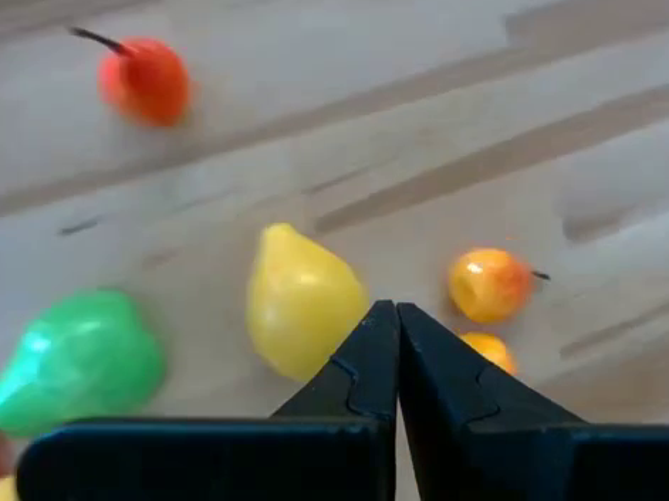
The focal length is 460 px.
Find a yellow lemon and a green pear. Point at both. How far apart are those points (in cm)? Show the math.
Yellow lemon: at (301, 298), depth ≈ 15.2 cm
Green pear: at (77, 361), depth ≈ 15.4 cm
Gap across the image ≈ 7.9 cm
Depth gap = 15.4 - 15.2 = 0.2 cm
Straight-line distance = √(gap across the image² + depth gap²) = √(7.9² + 0.2²) = 7.9 cm
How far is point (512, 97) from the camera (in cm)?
21.3
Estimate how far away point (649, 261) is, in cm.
22.4
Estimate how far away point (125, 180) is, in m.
0.177
